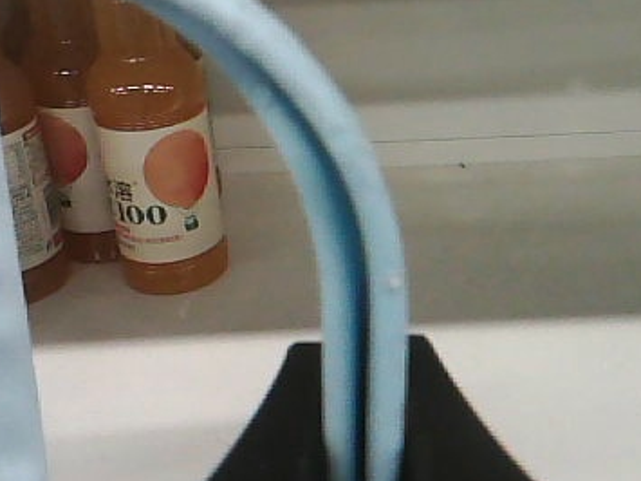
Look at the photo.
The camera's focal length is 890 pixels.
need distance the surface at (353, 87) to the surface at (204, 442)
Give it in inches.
It's about 11.8 in.
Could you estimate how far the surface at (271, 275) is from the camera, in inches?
I'd say 20.9 in.
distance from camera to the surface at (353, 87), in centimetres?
Looks like 62.6 cm.
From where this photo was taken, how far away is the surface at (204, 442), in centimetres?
Looks like 41.3 cm.
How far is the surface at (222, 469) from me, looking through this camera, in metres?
Roughly 0.089 m.
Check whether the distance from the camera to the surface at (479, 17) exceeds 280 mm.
yes
